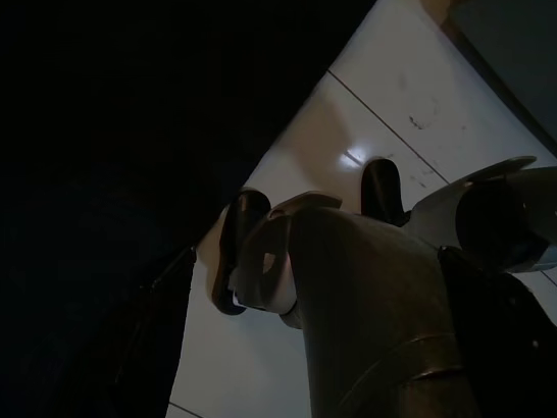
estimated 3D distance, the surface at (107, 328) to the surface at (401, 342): 9 cm
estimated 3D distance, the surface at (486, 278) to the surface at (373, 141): 61 cm
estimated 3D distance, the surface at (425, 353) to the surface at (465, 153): 68 cm
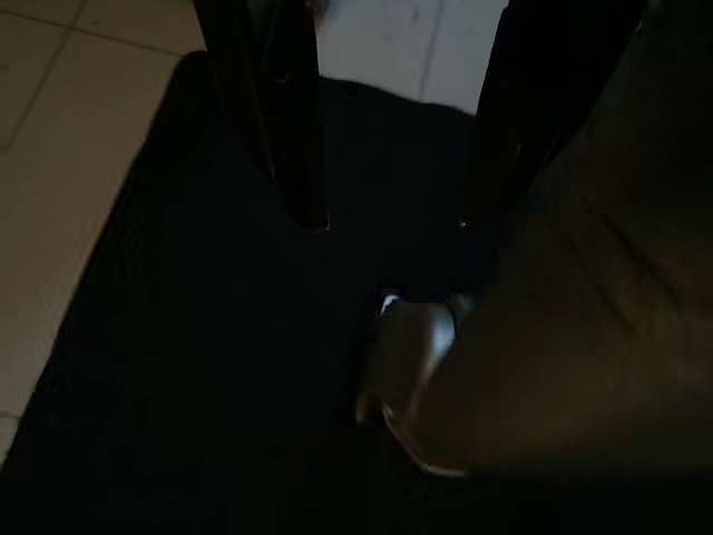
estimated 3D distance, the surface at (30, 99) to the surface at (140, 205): 22 cm
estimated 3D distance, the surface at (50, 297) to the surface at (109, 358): 10 cm
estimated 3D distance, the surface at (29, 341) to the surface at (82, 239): 13 cm
